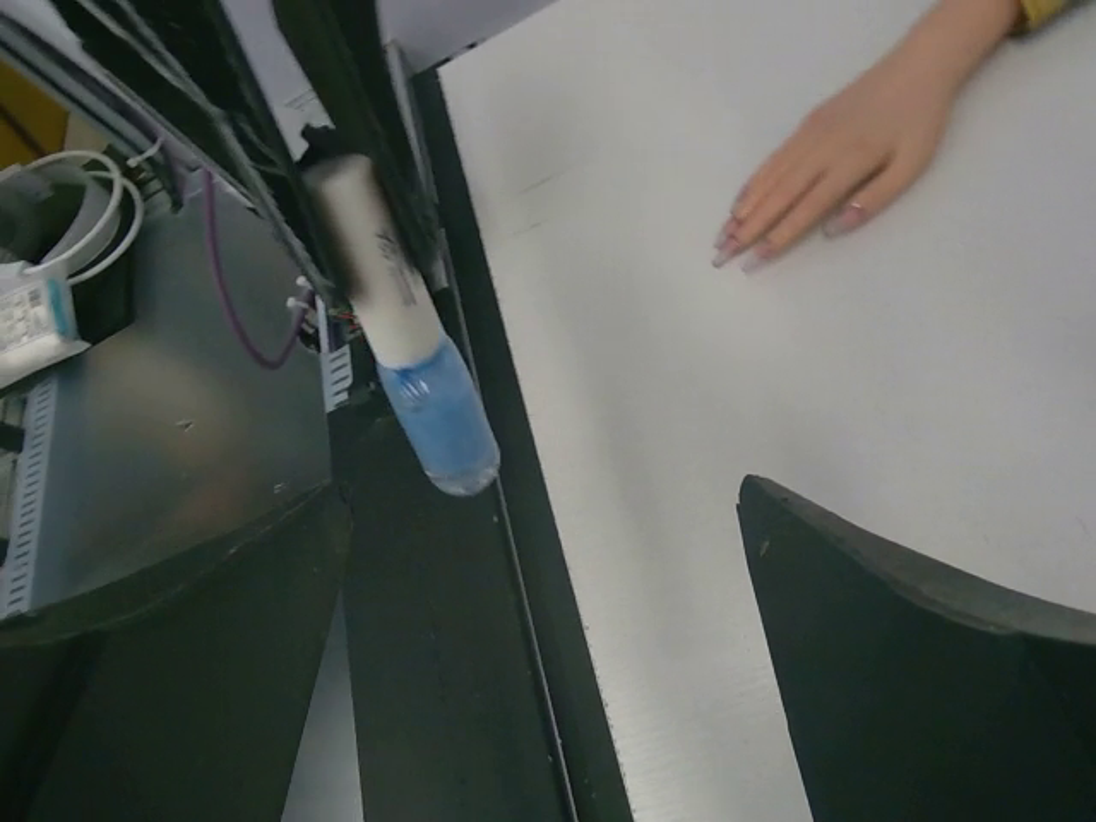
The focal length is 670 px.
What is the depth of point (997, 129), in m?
0.424
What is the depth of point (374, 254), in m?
0.135
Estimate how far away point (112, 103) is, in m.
0.683
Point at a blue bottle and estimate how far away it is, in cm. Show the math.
Position in the image: (428, 384)
Edge pixels: (369, 342), (436, 311)
Apparent size = √((436 - 369)² + (342 - 311)²) = 74 px
True size ≈ 1.7 cm
Depth = focal length · true size / apparent size = 670 · 1.7 / 74 = 15.4 cm
